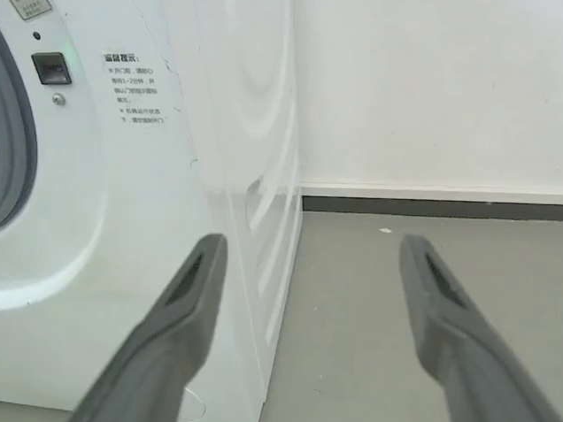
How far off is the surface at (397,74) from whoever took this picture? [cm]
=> about 75.9 centimeters
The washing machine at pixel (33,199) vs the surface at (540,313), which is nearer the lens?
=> the washing machine at pixel (33,199)
